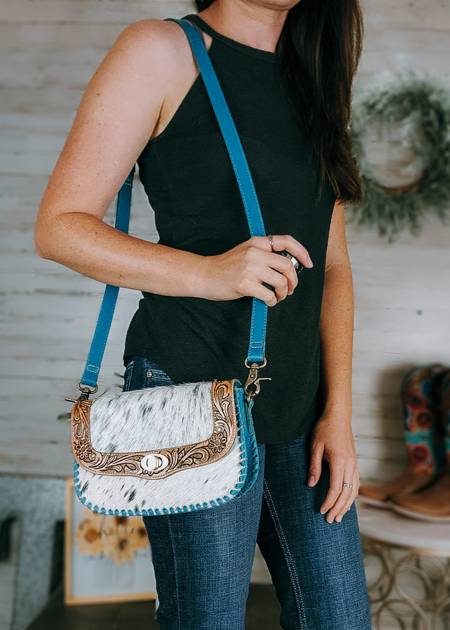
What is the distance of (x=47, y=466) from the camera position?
6.66ft

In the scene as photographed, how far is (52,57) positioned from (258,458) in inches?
71.1

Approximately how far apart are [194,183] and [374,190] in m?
1.36

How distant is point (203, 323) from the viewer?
2.10ft

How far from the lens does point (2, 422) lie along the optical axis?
2.04 m

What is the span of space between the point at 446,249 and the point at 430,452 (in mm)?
678

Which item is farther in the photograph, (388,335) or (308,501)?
(388,335)

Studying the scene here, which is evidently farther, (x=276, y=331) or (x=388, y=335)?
(x=388, y=335)

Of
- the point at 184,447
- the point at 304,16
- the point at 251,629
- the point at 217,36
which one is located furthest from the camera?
the point at 251,629

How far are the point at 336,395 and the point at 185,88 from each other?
1.44 ft

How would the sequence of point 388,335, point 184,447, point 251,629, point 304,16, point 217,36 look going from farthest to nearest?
point 388,335, point 251,629, point 304,16, point 217,36, point 184,447

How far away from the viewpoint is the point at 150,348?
663 millimetres

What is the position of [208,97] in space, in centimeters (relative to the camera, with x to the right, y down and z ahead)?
(-2, -24, 63)

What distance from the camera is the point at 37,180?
1954 mm

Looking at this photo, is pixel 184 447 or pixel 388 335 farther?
pixel 388 335

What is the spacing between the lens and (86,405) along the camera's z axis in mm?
645

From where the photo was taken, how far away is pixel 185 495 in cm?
56

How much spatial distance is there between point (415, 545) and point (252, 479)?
114cm

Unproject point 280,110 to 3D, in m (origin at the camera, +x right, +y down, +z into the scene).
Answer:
(0.07, -0.25, 0.70)

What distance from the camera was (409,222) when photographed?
1.90 meters

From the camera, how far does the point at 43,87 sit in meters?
1.94

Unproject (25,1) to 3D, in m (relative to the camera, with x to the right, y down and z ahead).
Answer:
(-0.67, -1.06, 1.92)

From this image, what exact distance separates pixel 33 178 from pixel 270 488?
61.8 inches
